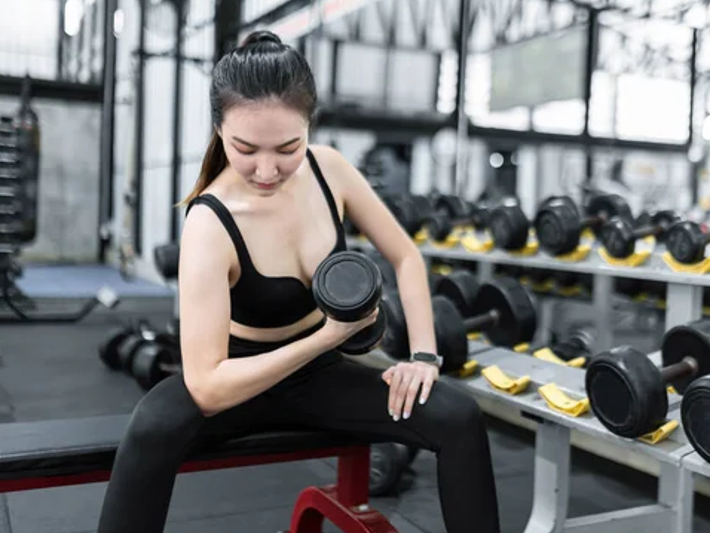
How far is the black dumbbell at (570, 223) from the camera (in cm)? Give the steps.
Edges: (540, 247), (625, 200)
Physical size ~ 29.7 cm
Size in pixels = sqrt((625 - 540)**2 + (247 - 200)**2) = 97 px
Focal length ~ 790 px
Distance = focal length * physical size / size in pixels = 790 * 29.7 / 97 = 241.9 cm
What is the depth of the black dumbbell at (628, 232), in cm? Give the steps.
Edges: (604, 250), (670, 210)
Physical size ~ 21.5 cm
Size in pixels = sqrt((670 - 604)**2 + (250 - 210)**2) = 77 px
Distance = focal length * physical size / size in pixels = 790 * 21.5 / 77 = 220.6 cm
